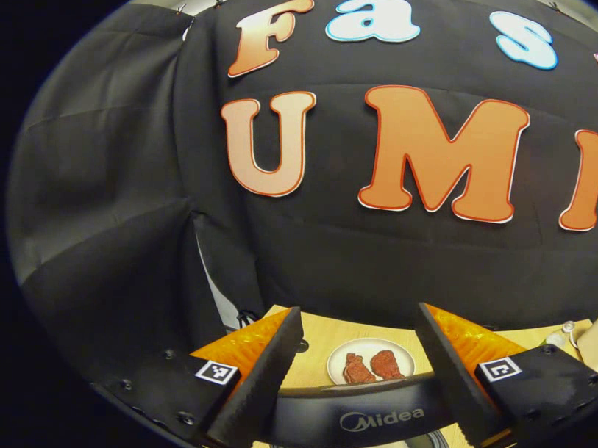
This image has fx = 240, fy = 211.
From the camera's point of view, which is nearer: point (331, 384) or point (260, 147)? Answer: point (331, 384)
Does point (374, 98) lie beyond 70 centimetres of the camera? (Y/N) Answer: N
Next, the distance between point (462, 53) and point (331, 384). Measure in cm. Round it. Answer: 91 centimetres
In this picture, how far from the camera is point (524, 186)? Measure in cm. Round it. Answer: 33 centimetres
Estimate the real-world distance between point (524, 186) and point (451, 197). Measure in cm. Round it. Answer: 18 centimetres
